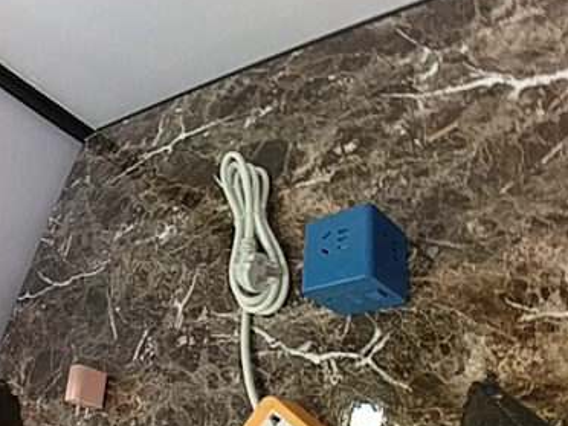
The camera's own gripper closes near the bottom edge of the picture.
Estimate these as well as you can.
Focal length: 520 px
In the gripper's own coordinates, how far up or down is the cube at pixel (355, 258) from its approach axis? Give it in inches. Down: 5.0 in
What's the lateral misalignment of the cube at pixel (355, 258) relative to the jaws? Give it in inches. Right: 3.0 in
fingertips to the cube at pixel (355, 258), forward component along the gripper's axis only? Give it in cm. Around 21.9 cm
